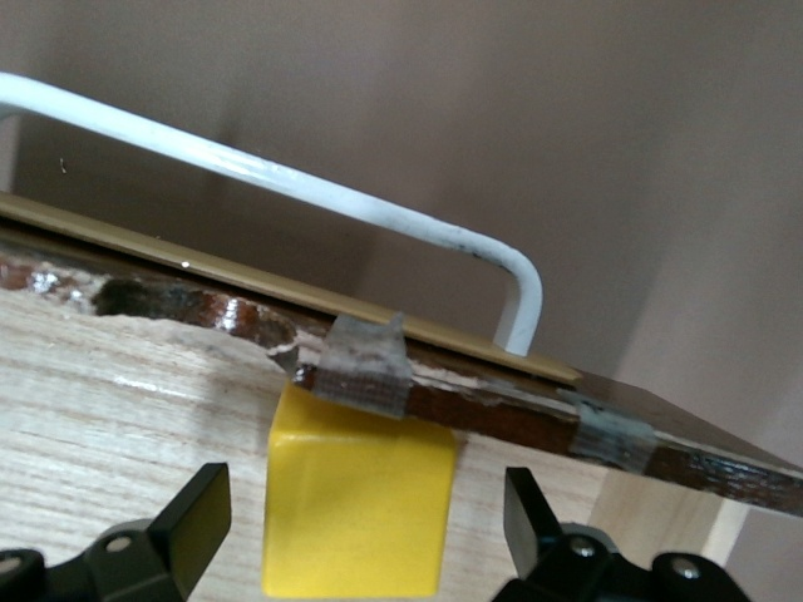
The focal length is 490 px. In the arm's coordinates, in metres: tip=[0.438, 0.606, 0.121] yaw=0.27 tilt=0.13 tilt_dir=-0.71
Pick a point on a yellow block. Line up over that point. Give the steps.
Yellow block: at (358, 479)
Where the gripper would land: (372, 479)
Error right in the picture: about -0.004 m
Error up in the picture: about 0.020 m
Picture right, in the arm's axes = (cos(yaw), sin(yaw)) = (cos(0.27), sin(0.27)) = (0.964, 0.267)
Picture up, in the arm's axes = (-sin(yaw), cos(yaw)) = (-0.267, 0.964)
Move = error right * picture right + error up * picture up = -0.004 * (0.964, 0.267) + 0.020 * (-0.267, 0.964) = (-0.009, 0.018) m
New position = tip + move = (0.438, 0.606) + (-0.009, 0.018) = (0.429, 0.624) m
Distance to move = sqrt((-0.009)^2 + 0.018^2) = 0.02012 m
Already lined up (within 0.02 m)? 0.02012 >= 0.02, so no
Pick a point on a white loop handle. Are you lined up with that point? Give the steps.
White loop handle: at (20, 93)
Where the gripper would land: (372, 479)
Error right in the picture: about -0.084 m
Error up in the picture: about 0.120 m
Picture right, in the arm's axes = (cos(yaw), sin(yaw)) = (cos(0.27), sin(0.27)) = (0.964, 0.267)
Picture up, in the arm's axes = (-sin(yaw), cos(yaw)) = (-0.267, 0.964)
Move = error right * picture right + error up * picture up = -0.084 * (0.964, 0.267) + 0.120 * (-0.267, 0.964) = (-0.113, 0.093) m
New position = tip + move = (0.438, 0.606) + (-0.113, 0.093) = (0.325, 0.699) m
Distance to move = sqrt((-0.113)^2 + 0.093^2) = 0.146 m
Lined up (within 0.02 m)? 0.146 >= 0.02, so no
